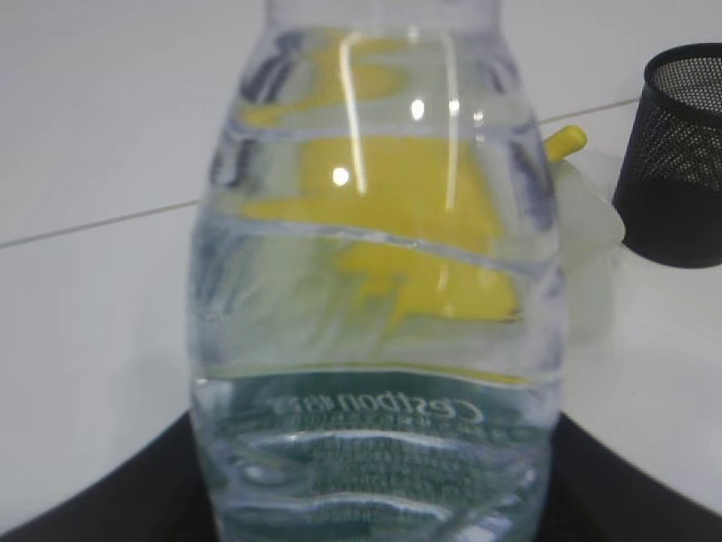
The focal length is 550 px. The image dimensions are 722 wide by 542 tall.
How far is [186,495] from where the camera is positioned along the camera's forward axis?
7.2 cm

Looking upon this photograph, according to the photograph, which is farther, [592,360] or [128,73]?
[128,73]

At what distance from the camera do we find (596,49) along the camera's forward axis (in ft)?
1.81

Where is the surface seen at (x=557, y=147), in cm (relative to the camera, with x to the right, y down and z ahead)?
(11.3, -6.0, 32.2)

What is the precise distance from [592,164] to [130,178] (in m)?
0.38

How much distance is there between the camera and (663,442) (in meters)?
0.27

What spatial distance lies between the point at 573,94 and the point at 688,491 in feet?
1.16

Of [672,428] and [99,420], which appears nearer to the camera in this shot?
[672,428]

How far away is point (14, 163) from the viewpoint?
522mm

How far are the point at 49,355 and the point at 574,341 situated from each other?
0.32 m

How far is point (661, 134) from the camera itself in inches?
11.72

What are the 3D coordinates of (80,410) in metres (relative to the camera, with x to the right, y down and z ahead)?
(-0.159, 0.090, 0.316)

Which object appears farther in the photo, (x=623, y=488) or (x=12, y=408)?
(x=12, y=408)

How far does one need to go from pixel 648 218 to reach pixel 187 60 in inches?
20.48

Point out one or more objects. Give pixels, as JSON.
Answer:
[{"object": "bottle", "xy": [379, 282]}]

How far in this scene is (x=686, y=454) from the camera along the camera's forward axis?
260 millimetres

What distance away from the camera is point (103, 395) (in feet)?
1.06

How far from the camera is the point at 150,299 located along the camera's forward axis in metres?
0.37
